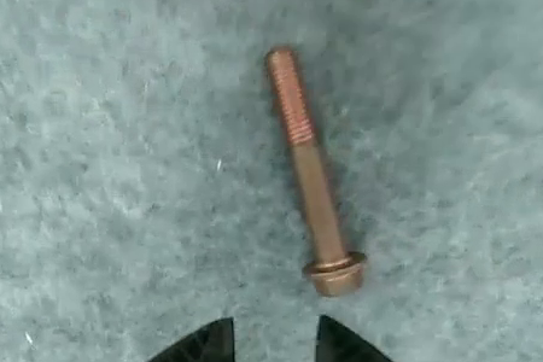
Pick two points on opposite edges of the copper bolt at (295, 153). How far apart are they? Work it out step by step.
Actual size ≈ 7.2 cm
Opposite edges: (266, 69), (344, 293)
Apparent size = sqrt((344 - 266)^2 + (293 - 69)^2) = 237 px
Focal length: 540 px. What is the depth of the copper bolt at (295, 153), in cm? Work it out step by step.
Distance = focal length * actual size / apparent size = 540 * 7.2 / 237 = 16.4 cm
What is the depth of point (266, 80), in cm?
16.5
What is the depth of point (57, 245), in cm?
16.9
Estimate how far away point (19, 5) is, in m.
0.154
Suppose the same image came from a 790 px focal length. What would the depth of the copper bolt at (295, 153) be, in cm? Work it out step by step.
Distance = focal length * actual size / apparent size = 790 * 7.2 / 237 = 24.0 cm
